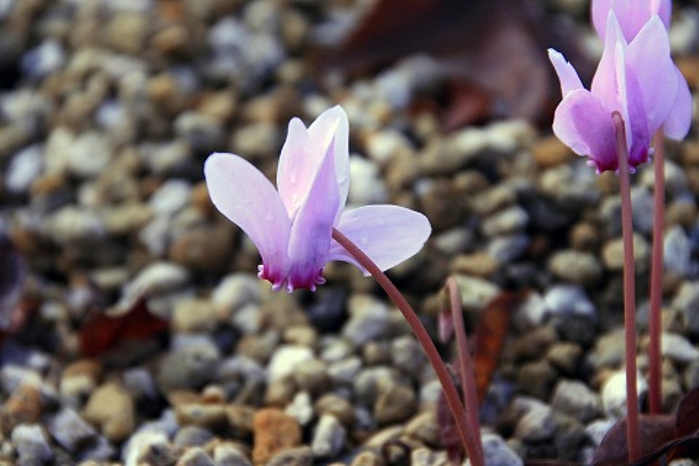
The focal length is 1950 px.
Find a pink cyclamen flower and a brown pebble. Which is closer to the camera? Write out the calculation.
Pink cyclamen flower: at (309, 206), depth ≈ 24.5 cm
Brown pebble: at (204, 248), depth ≈ 35.1 cm
Compare the depths: 24.5 < 35.1
Closer: pink cyclamen flower
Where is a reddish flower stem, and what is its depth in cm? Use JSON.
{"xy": [657, 281], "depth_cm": 27.3}
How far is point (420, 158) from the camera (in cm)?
36.3
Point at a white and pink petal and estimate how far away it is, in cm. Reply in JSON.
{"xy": [382, 235], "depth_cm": 25.6}
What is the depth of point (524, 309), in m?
0.33
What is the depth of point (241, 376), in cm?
32.4
